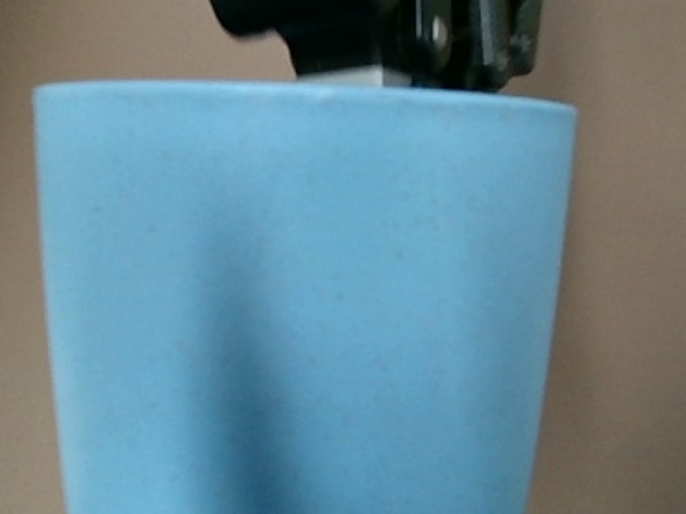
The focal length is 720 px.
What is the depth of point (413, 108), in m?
0.083
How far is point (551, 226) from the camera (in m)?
0.102
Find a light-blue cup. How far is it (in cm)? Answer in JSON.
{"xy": [300, 276], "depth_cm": 9.4}
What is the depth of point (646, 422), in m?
0.447
